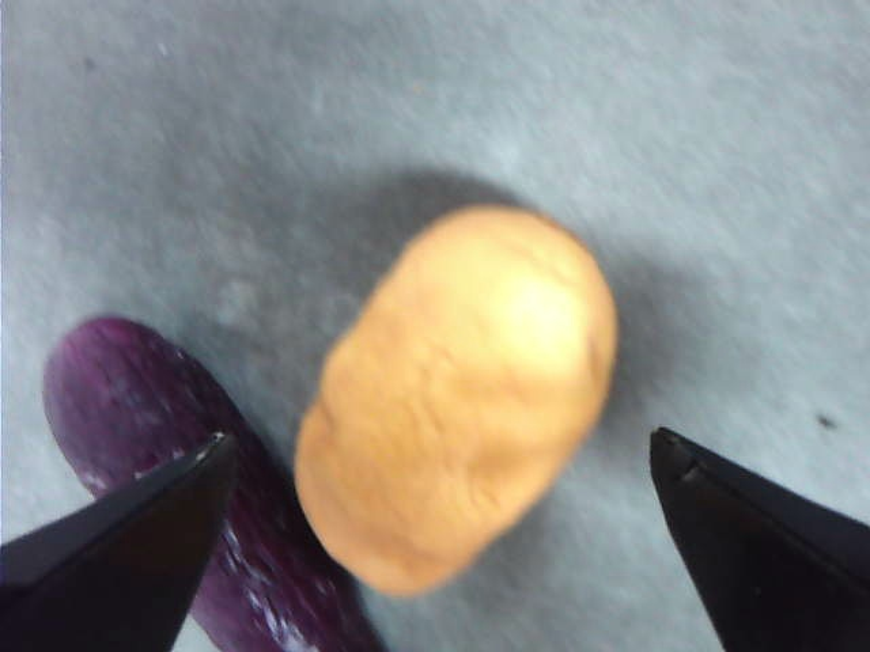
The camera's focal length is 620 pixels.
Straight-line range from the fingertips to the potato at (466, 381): 1.7 cm.
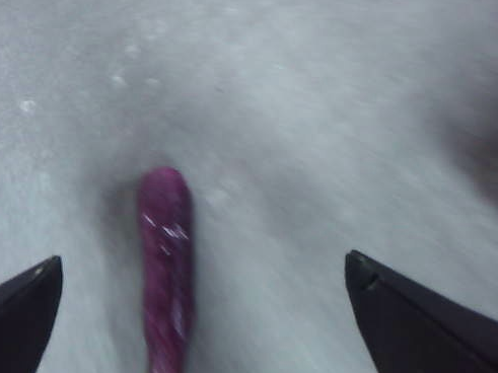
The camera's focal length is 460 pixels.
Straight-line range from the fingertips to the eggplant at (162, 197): 18.9 cm.
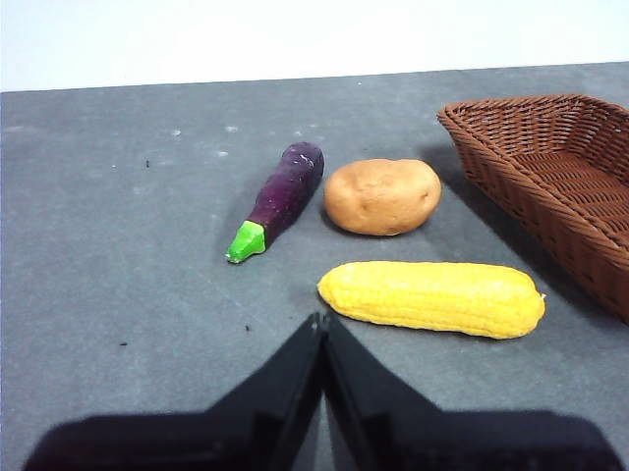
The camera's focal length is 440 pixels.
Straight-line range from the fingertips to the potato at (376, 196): 21.2 cm.
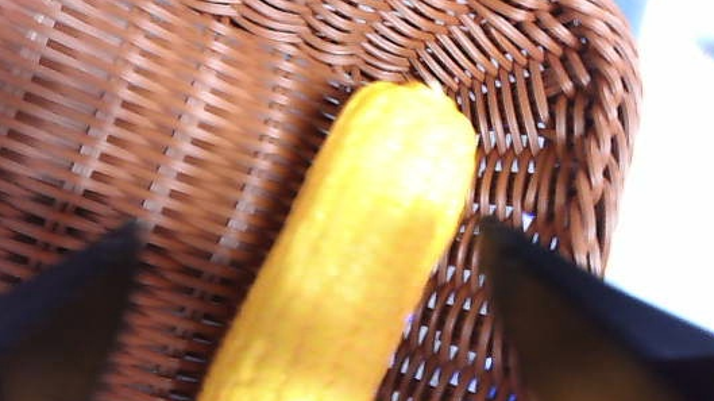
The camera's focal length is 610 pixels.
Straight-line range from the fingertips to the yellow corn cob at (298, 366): 5.3 cm.
